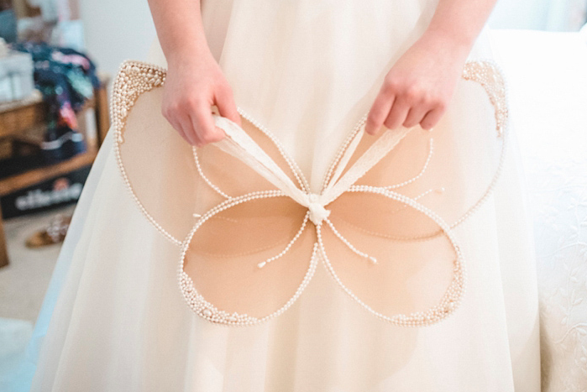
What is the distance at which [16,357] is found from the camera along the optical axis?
128 cm

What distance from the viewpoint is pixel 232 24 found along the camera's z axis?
0.68 metres

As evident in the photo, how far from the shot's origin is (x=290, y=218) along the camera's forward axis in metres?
0.63

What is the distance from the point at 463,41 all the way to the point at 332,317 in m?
0.37

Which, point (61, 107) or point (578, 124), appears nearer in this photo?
point (578, 124)

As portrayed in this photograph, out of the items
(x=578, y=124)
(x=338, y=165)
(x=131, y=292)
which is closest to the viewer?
(x=338, y=165)

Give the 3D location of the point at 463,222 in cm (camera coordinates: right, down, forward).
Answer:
(21, 3, 65)

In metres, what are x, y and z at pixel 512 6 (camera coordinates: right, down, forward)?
(1.03, -0.89, 2.44)

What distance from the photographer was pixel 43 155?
6.36 ft

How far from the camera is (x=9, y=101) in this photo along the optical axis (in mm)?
1705

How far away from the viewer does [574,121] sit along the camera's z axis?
0.99 m

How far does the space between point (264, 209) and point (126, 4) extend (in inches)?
82.7

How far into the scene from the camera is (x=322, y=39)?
654mm

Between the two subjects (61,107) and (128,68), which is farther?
(61,107)

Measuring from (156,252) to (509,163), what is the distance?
1.66 feet

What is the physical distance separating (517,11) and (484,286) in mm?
2165

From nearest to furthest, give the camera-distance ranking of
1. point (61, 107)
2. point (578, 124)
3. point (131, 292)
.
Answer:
point (131, 292), point (578, 124), point (61, 107)

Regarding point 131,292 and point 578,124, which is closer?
point 131,292

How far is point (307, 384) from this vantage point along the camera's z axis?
2.24ft

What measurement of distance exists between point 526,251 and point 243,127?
17.3 inches

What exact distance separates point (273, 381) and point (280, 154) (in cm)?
31

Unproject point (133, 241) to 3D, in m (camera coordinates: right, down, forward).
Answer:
(-0.23, 0.06, 0.77)

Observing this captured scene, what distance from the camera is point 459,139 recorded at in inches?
26.0
